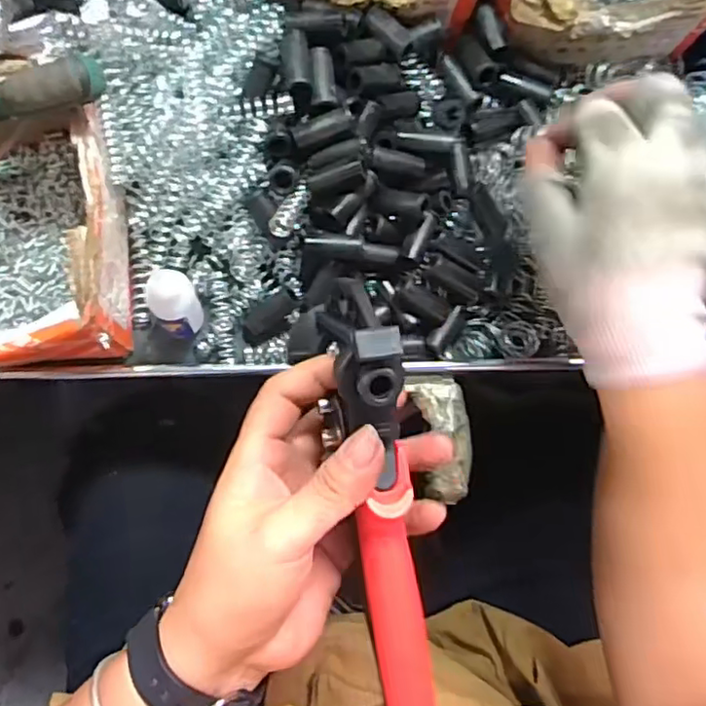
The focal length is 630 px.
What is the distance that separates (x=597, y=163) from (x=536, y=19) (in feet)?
0.465

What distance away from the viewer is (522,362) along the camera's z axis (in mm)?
400

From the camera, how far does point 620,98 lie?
0.317 meters

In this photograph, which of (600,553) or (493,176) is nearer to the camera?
(600,553)

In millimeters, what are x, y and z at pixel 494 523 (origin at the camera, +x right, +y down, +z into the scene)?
(135, 165, 601)

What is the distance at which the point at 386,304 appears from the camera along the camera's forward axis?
0.382 metres

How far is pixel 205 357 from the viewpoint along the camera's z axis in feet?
1.224

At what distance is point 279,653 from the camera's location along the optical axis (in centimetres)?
26.3

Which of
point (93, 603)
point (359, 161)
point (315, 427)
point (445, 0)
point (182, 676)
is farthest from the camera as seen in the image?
point (93, 603)

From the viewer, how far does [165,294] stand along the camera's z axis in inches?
12.70

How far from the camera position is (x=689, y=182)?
288 mm

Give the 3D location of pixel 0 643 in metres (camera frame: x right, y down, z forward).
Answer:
(-0.502, 0.413, 0.841)

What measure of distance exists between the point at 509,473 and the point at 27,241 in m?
0.447

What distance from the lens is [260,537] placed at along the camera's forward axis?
241 mm

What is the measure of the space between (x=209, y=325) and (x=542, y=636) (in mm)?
349

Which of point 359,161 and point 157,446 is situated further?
point 157,446

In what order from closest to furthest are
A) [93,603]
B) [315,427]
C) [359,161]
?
[315,427] < [359,161] < [93,603]

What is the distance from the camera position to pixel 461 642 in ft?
1.650

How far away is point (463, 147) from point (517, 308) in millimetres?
102

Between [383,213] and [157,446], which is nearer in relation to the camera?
[383,213]

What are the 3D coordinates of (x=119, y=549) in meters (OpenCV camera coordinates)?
(-0.176, 0.148, 0.455)

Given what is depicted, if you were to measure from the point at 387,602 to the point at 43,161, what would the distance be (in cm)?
31.1

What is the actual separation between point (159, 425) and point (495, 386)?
0.307m
